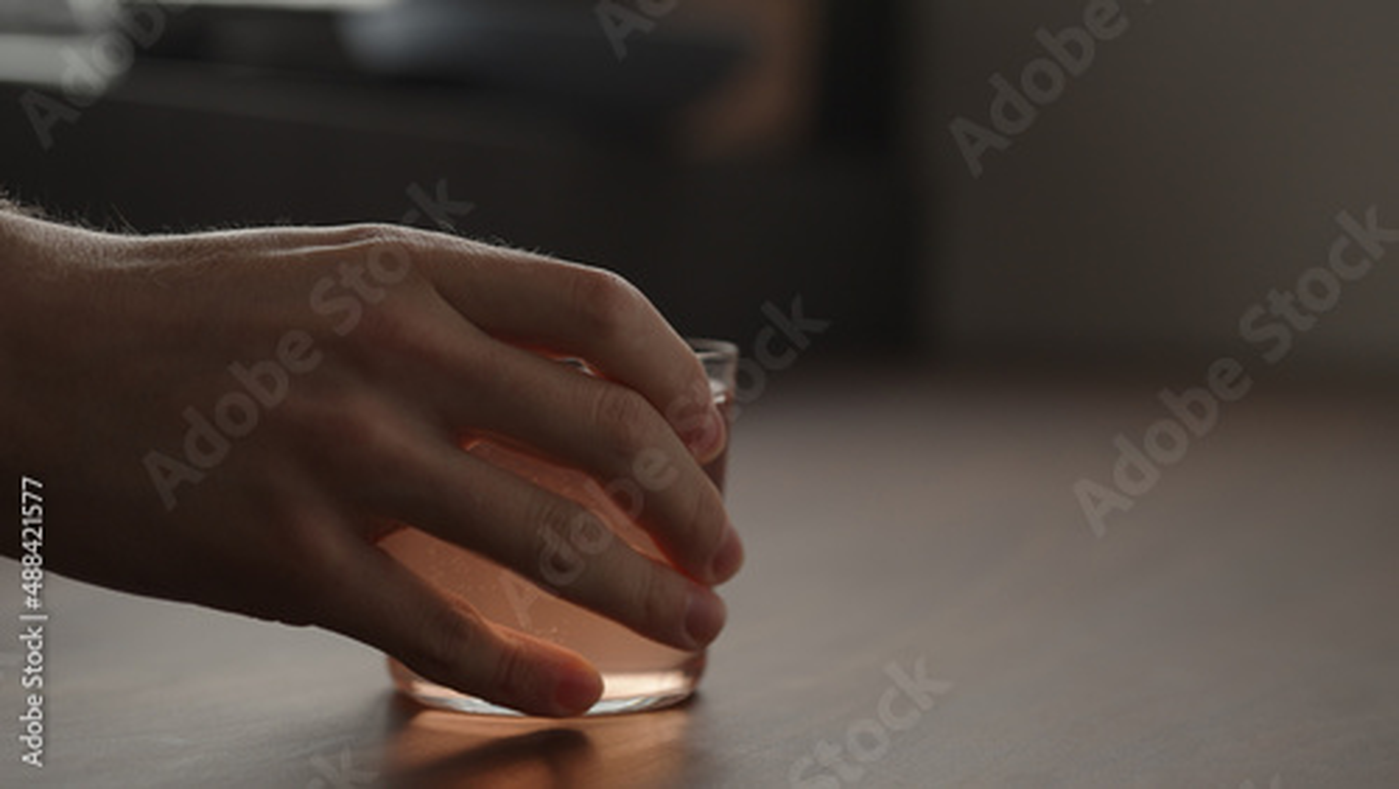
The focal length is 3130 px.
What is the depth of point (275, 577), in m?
0.691
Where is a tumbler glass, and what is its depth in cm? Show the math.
Position in the image: (552, 614)
Edges: (449, 709), (737, 351)
Size in the image = √((737 - 449)² + (709 - 351)²) = 459 px
Real size ≈ 11.0 cm
Distance from the camera = focal length · real size / size in the image = 3130 · 11.0 / 459 = 75.0 cm
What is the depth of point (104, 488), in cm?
67.7
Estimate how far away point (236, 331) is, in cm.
67.8
